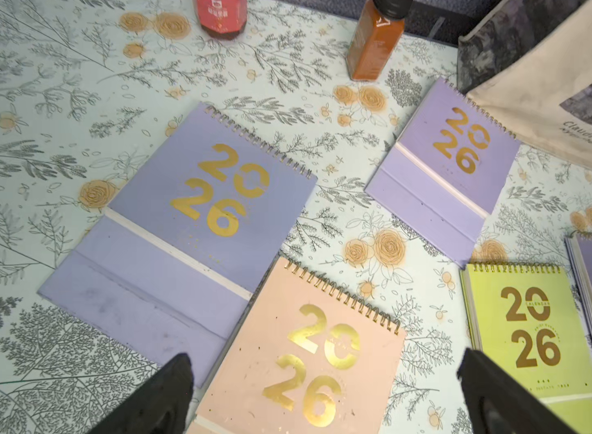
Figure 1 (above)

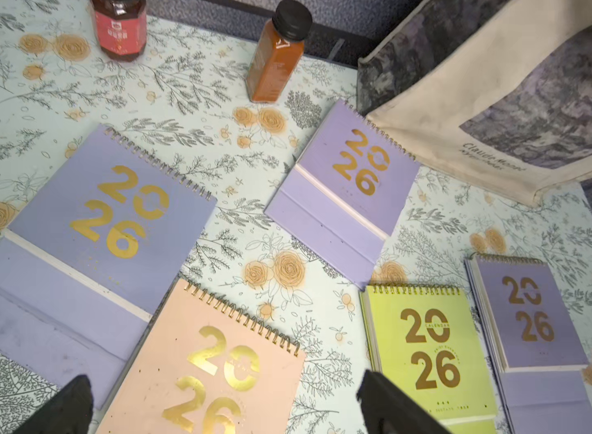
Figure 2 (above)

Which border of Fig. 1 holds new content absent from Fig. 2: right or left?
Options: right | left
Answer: left
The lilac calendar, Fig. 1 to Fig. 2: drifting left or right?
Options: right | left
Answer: left
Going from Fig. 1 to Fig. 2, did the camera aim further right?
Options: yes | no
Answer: yes
